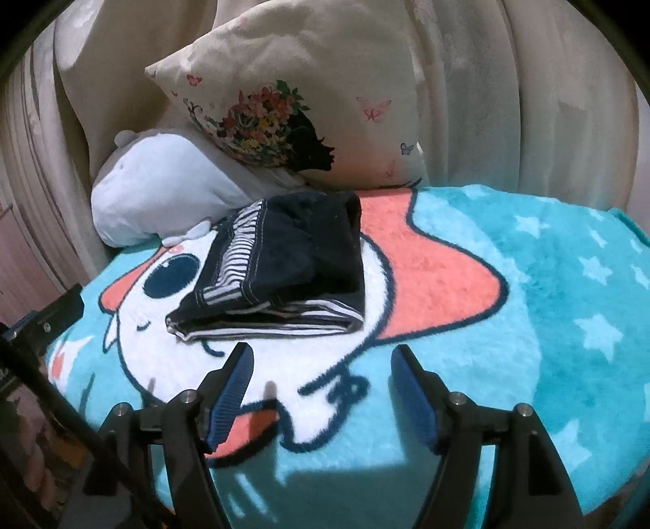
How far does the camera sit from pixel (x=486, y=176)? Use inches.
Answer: approx. 12.7 in
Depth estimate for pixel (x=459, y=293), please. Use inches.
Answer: approx. 7.2 in
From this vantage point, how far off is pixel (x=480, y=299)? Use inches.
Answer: approx. 6.8 in
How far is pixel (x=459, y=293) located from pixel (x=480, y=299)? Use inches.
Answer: approx. 0.8 in
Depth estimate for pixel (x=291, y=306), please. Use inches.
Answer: approx. 7.1 in
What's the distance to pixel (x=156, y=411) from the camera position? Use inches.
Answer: approx. 2.6 in
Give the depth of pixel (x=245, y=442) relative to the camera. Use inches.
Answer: approx. 4.9 in
